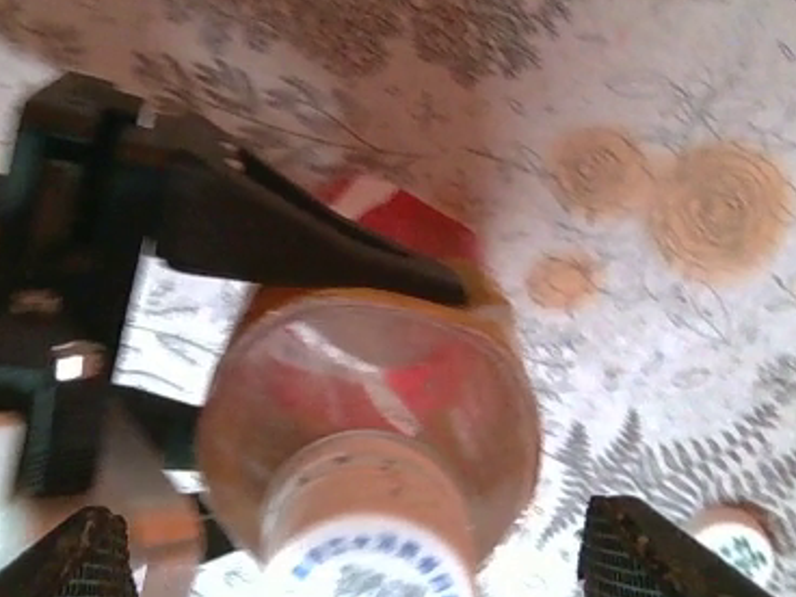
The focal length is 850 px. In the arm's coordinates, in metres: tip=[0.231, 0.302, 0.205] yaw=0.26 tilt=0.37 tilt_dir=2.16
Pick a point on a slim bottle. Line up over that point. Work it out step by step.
Slim bottle: pixel (370, 405)
Spot straight below the gripper: (376, 472)
Offset right in the picture ≈ -0.004 m
Offset up in the picture ≈ -0.001 m
Picture right, in the arm's axes = (cos(yaw), sin(yaw)) = (cos(0.26), sin(0.26)) = (0.966, 0.257)
Picture up, in the arm's axes = (-sin(yaw), cos(yaw)) = (-0.257, 0.966)
Move = offset right × picture right + offset up × picture up = -0.004 × (0.966, 0.257) + (-0.001) × (-0.257, 0.966) = (-0.004, -0.002) m
Target = tip + move = (0.231, 0.302) + (-0.004, -0.002) = (0.227, 0.300) m
Distance to move = √((-0.004)² + (-0.002)²) = 0.004 m
Already lined up (within 0.02 m)? 0.004 < 0.02, so yes
